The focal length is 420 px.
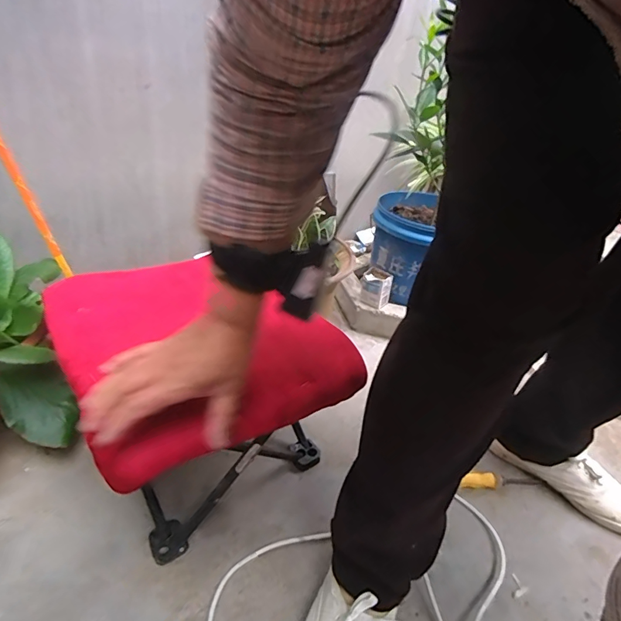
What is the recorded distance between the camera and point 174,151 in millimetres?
823

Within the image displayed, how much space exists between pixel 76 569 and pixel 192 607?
0.156 metres

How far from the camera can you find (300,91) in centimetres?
27.4

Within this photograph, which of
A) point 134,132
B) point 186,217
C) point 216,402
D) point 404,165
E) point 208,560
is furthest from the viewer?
point 404,165

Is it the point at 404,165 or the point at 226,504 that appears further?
the point at 404,165

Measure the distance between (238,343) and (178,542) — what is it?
32.8 centimetres

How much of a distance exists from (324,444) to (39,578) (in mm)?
416

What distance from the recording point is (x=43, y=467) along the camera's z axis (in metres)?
0.623

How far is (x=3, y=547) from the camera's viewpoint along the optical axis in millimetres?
532

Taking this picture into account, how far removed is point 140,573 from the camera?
0.527 metres

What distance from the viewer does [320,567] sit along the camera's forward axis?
1.772 ft

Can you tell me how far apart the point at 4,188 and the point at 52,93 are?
17.9 cm

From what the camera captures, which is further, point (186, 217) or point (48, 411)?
point (186, 217)

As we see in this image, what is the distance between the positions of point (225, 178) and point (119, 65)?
56.7 cm

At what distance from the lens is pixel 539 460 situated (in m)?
0.649

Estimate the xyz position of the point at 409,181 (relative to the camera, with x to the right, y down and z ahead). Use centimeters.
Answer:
(28.1, -36.5, 119.3)

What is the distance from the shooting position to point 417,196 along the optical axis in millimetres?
1071

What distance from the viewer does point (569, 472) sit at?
0.652 m

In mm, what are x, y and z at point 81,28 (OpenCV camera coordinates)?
(-358, -441, 658)

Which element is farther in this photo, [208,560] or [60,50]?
[60,50]

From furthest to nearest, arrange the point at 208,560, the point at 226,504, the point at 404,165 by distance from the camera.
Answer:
the point at 404,165
the point at 226,504
the point at 208,560

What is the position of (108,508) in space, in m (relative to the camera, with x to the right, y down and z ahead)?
(-0.283, 0.277, 0.589)

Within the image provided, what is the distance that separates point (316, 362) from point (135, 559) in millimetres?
350
